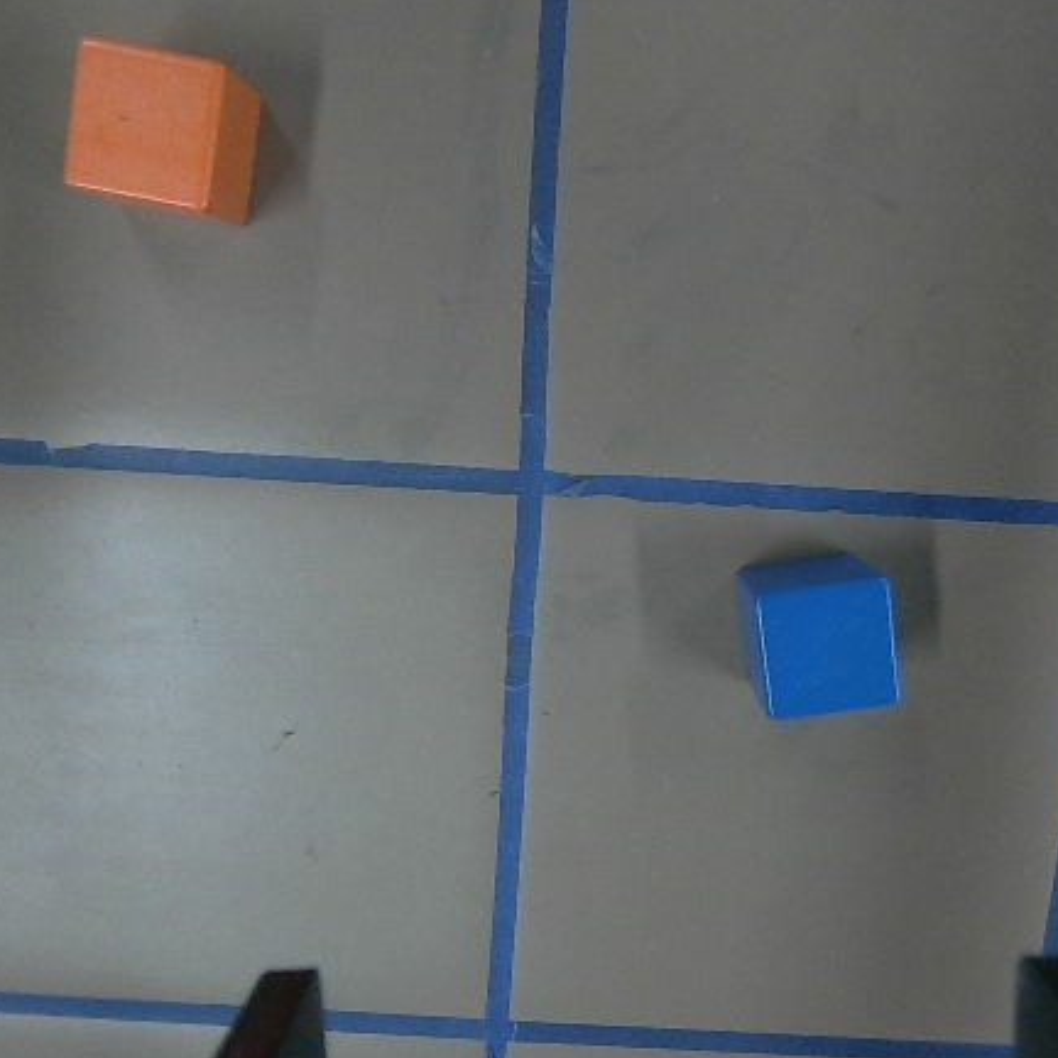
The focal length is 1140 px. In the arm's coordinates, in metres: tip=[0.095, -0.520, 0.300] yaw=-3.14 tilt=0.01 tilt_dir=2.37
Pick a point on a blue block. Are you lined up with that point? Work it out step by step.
Blue block: pixel (821, 650)
Where the gripper would land: (602, 631)
Offset right in the image: about 0.077 m
Offset up in the image: about 0.000 m
Image right, in the arm's axes = (cos(yaw), sin(yaw)) = (cos(-3.14), sin(-3.14)) = (-1.000, -0.002)
Image up, in the arm's axes = (-sin(yaw), cos(yaw)) = (0.002, -1.000)
Move = offset right * image right + offset up * image up = 0.077 * (-1.000, -0.002) + 0.000 * (0.002, -1.000) = (-0.077, 0.000) m
Target = tip + move = (0.095, -0.520) + (-0.077, 0.000) = (0.018, -0.520) m
Distance to move = sqrt((-0.077)^2 + 0.000^2) = 0.077 m
Lined up (within 0.02 m)? 0.077 >= 0.02, so no
